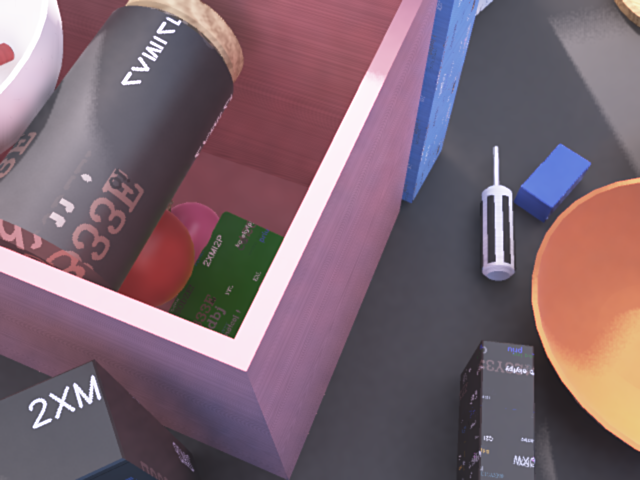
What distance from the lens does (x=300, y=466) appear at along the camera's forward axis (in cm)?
38.8

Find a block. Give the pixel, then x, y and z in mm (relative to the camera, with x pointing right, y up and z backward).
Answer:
(551, 182), at (163, 40, -455)

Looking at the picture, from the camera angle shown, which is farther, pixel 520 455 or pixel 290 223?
pixel 290 223

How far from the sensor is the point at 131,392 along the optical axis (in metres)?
0.33

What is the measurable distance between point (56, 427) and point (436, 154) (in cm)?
34.0

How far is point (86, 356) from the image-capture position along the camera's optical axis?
0.29 meters

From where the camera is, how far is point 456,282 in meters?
0.44

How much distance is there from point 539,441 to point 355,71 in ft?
0.81

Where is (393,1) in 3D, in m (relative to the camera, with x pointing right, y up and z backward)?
(0.034, 0.111, -0.303)

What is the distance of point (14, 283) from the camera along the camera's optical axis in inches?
8.47

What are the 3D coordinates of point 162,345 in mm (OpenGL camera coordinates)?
(-50, -34, -206)

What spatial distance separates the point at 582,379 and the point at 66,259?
0.30 m

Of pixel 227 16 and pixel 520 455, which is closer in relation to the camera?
pixel 520 455

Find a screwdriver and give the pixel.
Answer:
(497, 229)

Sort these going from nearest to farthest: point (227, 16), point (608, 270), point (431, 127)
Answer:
point (227, 16) < point (431, 127) < point (608, 270)

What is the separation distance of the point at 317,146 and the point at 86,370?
0.793 ft

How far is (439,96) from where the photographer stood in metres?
0.39

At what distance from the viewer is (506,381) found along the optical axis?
13.46 inches

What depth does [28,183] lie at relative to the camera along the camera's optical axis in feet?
0.88
